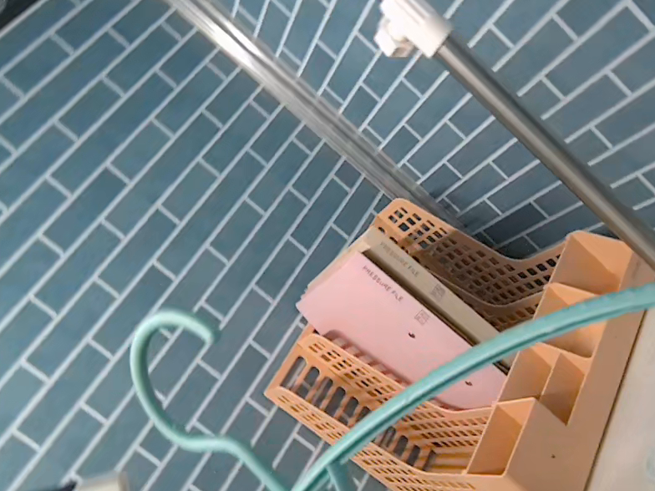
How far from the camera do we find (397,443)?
804mm

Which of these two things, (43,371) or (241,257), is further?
(241,257)

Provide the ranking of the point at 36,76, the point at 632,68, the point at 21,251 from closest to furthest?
the point at 632,68 → the point at 21,251 → the point at 36,76

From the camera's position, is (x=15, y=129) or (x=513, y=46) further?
(x=15, y=129)

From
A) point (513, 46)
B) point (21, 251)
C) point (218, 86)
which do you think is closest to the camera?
point (513, 46)

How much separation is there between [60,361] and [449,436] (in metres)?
0.50

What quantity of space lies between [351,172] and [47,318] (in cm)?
48.3

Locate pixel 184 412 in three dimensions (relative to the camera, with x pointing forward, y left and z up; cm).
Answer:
(73.3, 18.5, -20.6)

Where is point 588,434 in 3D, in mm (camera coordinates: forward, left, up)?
(545, -265, -180)

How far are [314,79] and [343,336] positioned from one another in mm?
376

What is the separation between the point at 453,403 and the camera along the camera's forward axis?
2.237ft

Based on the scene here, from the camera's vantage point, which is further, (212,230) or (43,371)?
(212,230)

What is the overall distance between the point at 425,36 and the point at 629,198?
0.42 metres

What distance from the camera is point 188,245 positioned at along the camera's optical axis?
2.618ft

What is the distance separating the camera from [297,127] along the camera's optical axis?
913 millimetres

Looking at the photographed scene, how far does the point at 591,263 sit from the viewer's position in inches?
26.72

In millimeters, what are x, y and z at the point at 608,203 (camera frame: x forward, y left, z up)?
(433, -220, 29)

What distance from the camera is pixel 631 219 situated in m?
0.43

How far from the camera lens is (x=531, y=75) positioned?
2.158 feet

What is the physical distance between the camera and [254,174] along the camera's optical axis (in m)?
0.86

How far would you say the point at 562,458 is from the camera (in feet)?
1.72

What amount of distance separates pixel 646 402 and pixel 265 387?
47.2 cm

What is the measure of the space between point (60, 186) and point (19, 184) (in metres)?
0.05
